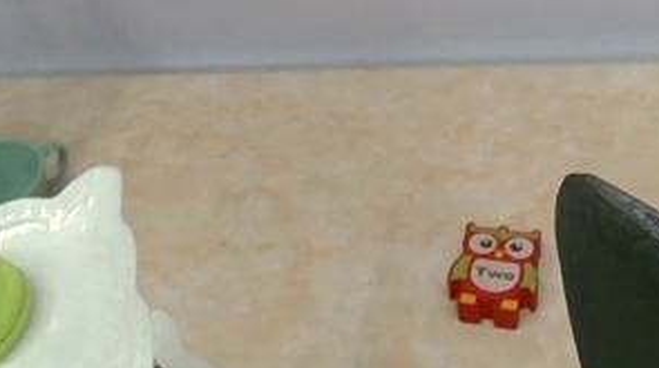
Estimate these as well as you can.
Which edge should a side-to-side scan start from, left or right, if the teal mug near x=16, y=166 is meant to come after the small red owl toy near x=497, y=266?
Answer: right
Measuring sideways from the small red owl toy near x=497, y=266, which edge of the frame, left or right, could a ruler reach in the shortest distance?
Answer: right
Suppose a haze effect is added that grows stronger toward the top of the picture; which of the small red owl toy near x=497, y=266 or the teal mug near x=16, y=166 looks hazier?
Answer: the teal mug
